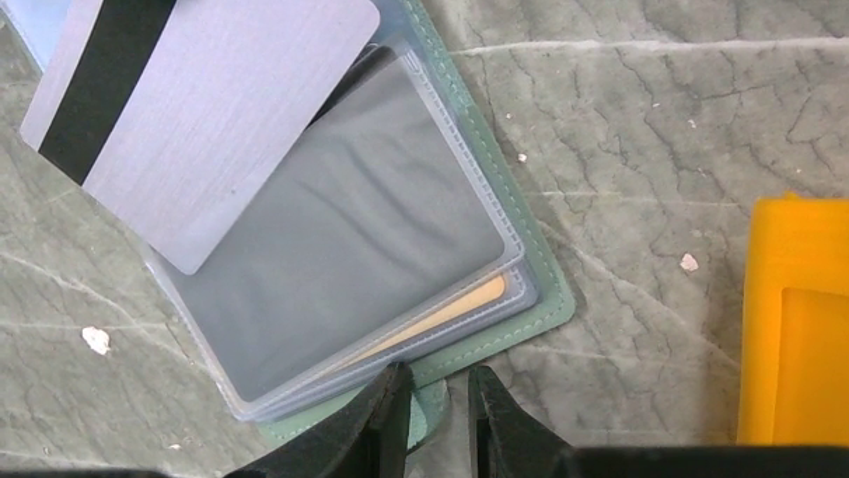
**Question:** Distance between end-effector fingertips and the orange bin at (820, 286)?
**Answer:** My estimate: 88 mm.

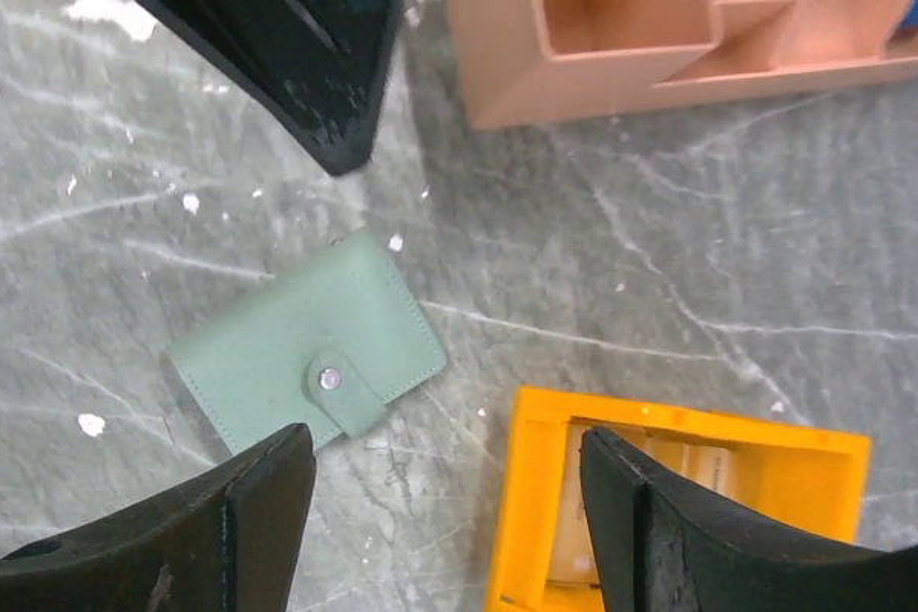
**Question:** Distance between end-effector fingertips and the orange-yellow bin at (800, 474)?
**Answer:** My estimate: 261 mm.

